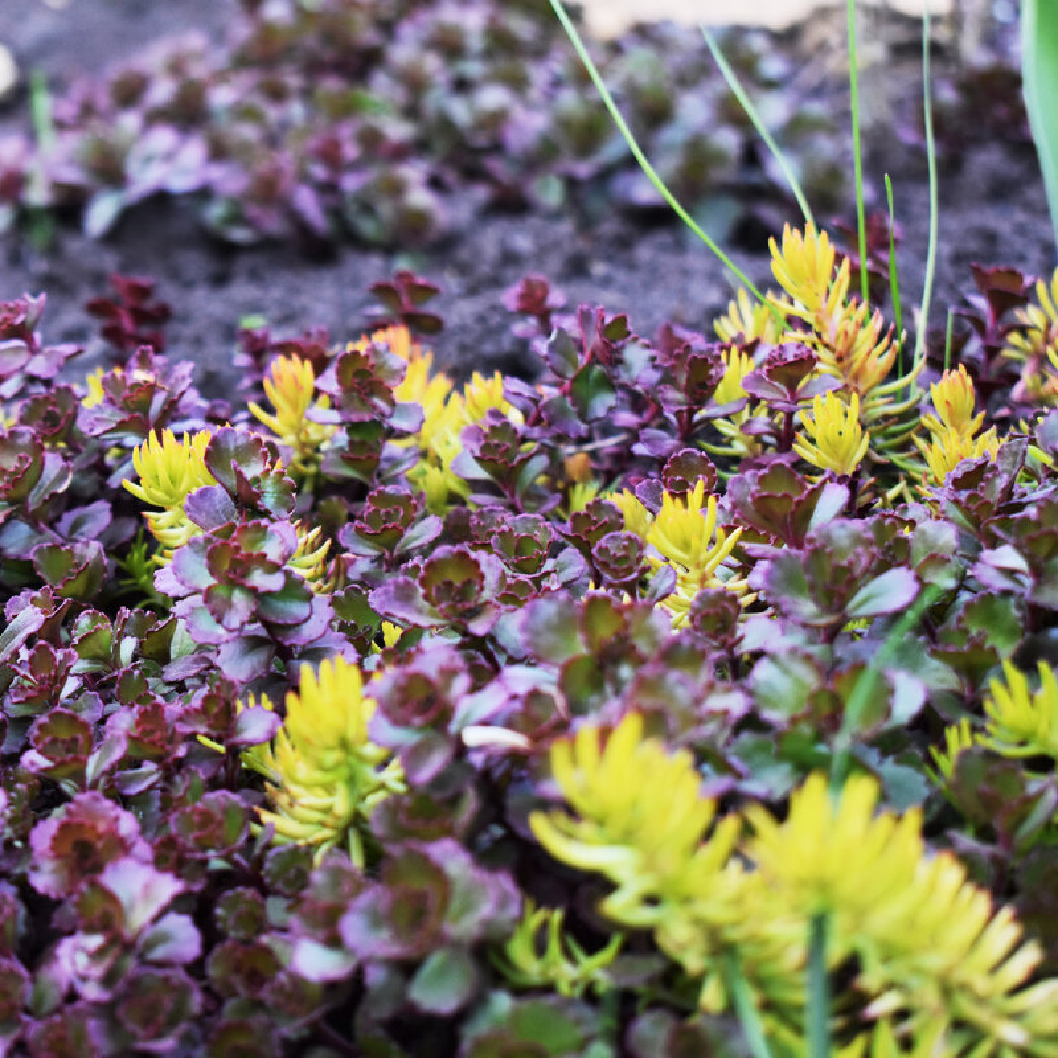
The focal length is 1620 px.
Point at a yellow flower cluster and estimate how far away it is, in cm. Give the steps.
Pixel: (836, 356)
Endpoints: (770, 241), (865, 458)
Span in pixels = sqrt((865 - 770)^2 + (458 - 241)^2) = 237 px
Real span: about 5.8 cm
Depth = focal length * real span / span in pixels = 1620 * 5.8 / 237 = 39.6 cm
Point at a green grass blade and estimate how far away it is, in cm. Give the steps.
Pixel: (757, 124)
Endpoints: (700, 25), (817, 225)
Span in pixels = sqrt((817 - 700)^2 + (225 - 25)^2) = 232 px
Real span: about 6.0 cm
Depth = focal length * real span / span in pixels = 1620 * 6.0 / 232 = 41.9 cm
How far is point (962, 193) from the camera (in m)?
0.657
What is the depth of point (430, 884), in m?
0.287
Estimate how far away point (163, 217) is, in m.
0.702
